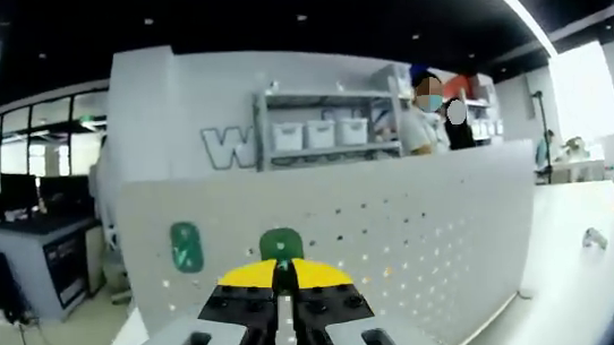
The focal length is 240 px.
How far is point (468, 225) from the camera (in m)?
0.231
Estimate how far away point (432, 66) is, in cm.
335.6
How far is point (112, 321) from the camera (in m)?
1.165
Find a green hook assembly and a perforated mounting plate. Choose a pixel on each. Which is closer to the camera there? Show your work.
Green hook assembly: pixel (281, 244), depth: about 12.4 cm
Perforated mounting plate: pixel (412, 222), depth: about 21.3 cm
Compare the depths: 12.4 < 21.3
Closer to the camera: green hook assembly
